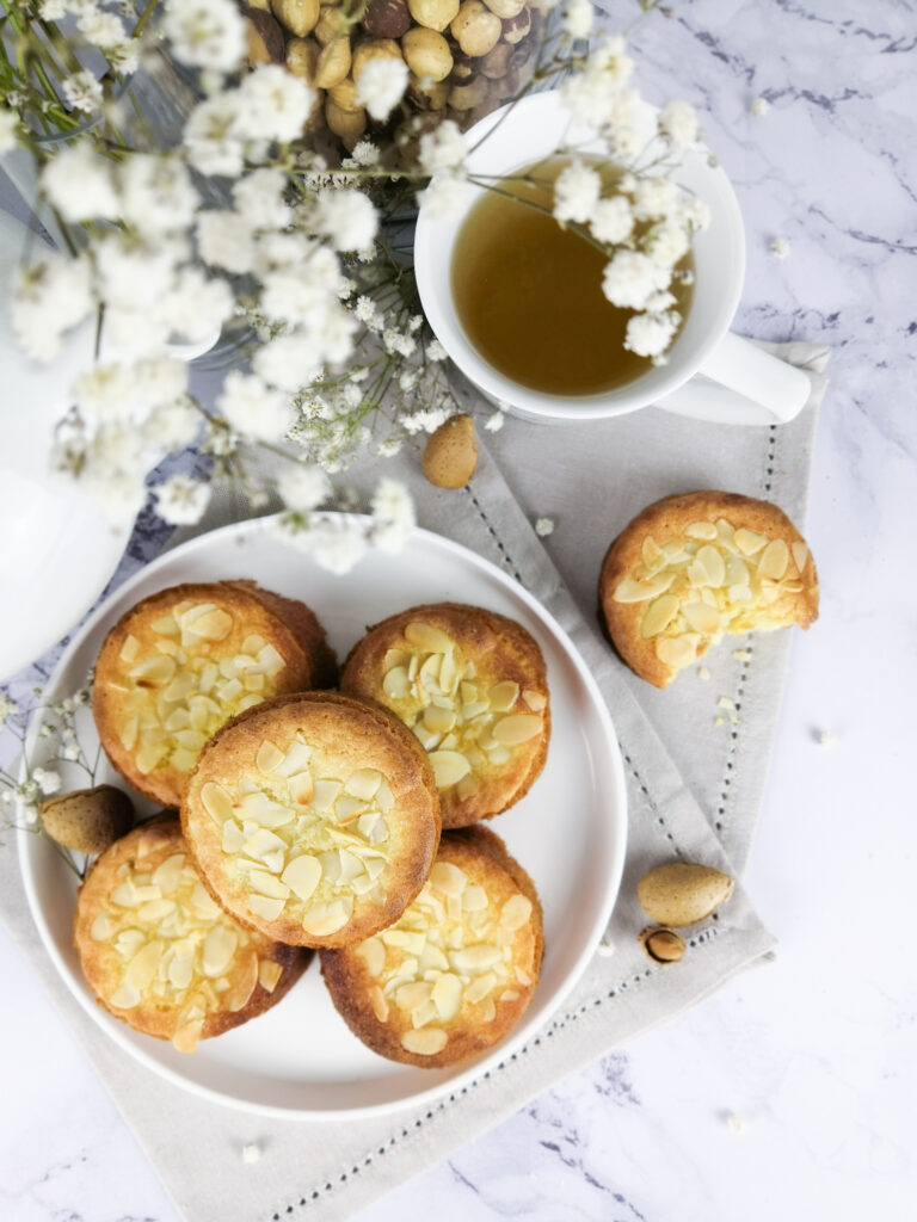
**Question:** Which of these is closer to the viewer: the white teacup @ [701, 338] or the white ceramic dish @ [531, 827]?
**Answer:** the white teacup

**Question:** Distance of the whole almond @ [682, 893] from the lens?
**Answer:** 52.8 centimetres

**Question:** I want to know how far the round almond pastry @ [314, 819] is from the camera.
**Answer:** 47.9 centimetres

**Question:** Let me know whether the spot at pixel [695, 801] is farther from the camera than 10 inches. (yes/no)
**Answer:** yes

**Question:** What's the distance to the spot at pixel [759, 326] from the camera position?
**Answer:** 57.0 centimetres

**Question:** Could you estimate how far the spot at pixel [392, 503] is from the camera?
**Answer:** 37.0 centimetres

